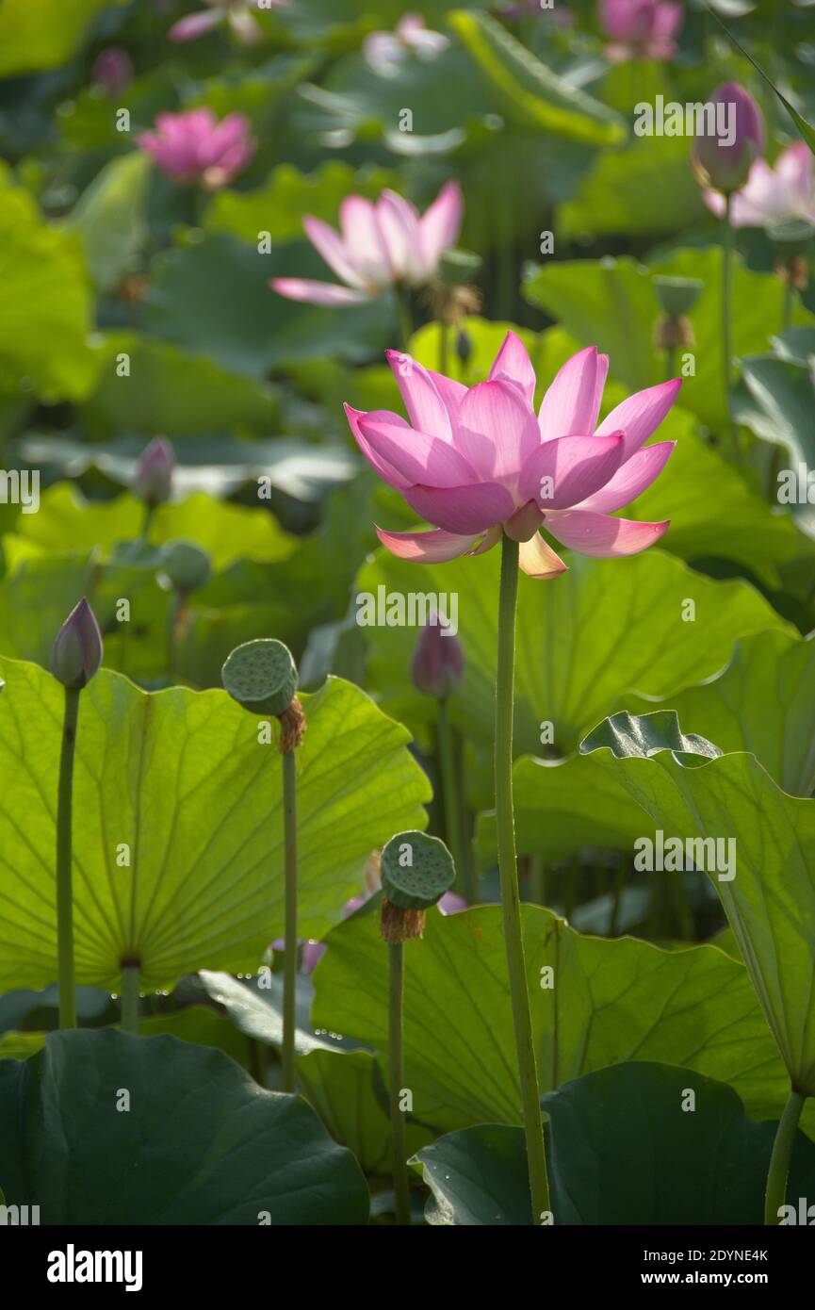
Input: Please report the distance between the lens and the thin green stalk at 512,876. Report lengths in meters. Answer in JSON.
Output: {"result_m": 1.44}
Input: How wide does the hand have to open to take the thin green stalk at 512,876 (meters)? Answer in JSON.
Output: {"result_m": 0.01}
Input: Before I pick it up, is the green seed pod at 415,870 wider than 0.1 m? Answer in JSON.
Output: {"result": false}
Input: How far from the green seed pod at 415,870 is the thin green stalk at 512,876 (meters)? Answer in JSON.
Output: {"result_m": 0.10}
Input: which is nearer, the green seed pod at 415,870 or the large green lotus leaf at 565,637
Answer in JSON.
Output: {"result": "green seed pod"}
